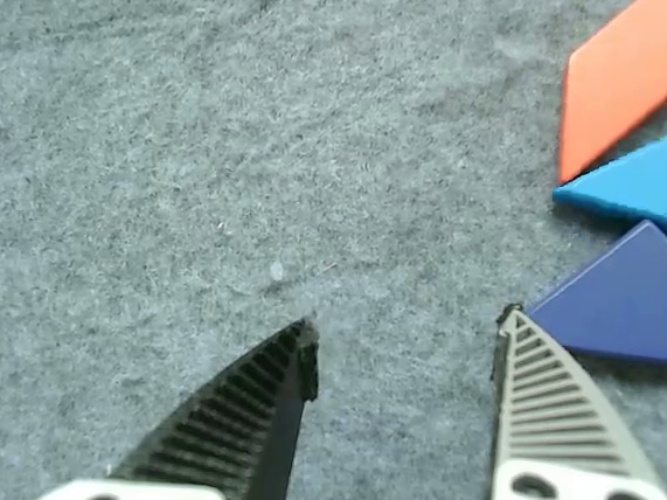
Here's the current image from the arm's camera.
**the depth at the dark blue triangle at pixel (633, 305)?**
4.9 inches

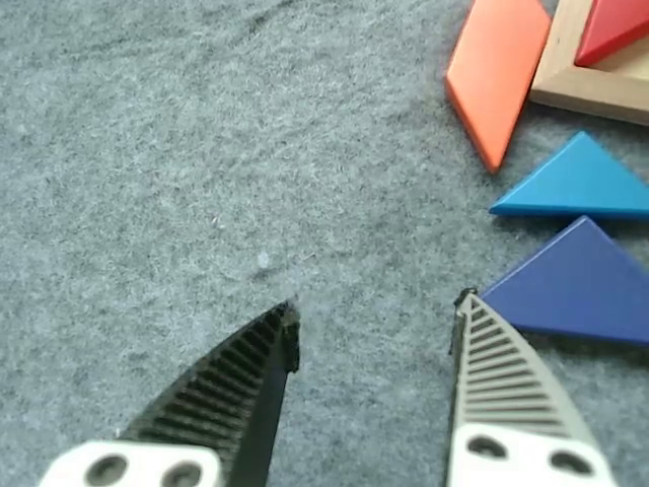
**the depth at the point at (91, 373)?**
6.8 inches

